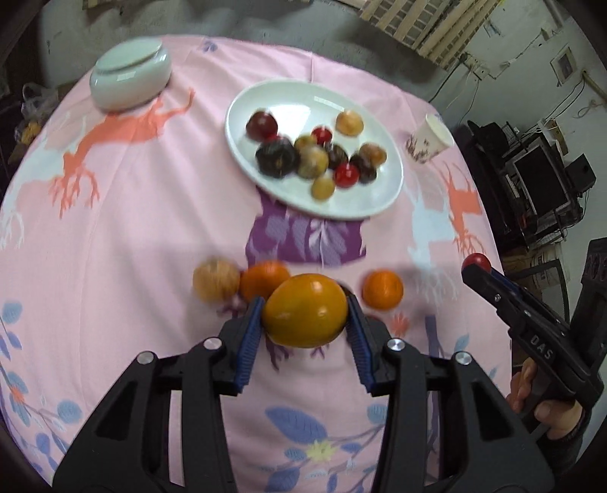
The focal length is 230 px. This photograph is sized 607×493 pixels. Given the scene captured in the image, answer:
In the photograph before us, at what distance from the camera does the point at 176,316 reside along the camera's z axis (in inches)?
7.05

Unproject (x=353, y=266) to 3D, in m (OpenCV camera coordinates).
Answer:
(0.056, 0.029, 0.261)

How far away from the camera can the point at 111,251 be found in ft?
0.56

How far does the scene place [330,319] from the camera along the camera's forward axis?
98 millimetres

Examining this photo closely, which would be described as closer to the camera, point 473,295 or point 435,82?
point 473,295

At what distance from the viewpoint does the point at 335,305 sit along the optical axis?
0.331 ft

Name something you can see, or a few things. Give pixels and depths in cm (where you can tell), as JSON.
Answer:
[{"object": "orange fruit", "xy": [305, 309], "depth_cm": 9.7}, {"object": "white oval plate", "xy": [364, 201], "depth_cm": 28.9}, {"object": "white lidded ceramic jar", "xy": [131, 78]}, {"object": "tan fruit", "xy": [216, 280], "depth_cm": 17.4}, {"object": "paper cup", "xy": [433, 138], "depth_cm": 31.7}]

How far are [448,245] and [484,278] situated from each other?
0.721 feet

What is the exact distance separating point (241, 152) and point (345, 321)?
0.732ft

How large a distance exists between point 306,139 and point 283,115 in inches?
3.11

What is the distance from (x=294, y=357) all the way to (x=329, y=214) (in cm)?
14.5

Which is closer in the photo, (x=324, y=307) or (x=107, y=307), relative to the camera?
(x=324, y=307)

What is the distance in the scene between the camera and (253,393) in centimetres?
17.8

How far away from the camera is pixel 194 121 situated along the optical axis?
255 millimetres

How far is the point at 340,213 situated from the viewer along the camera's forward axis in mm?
237

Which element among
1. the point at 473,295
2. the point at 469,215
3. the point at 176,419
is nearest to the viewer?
the point at 176,419

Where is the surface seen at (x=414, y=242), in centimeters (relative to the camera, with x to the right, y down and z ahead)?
(15.8, 0.2, 30.8)

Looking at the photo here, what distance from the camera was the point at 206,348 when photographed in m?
0.07
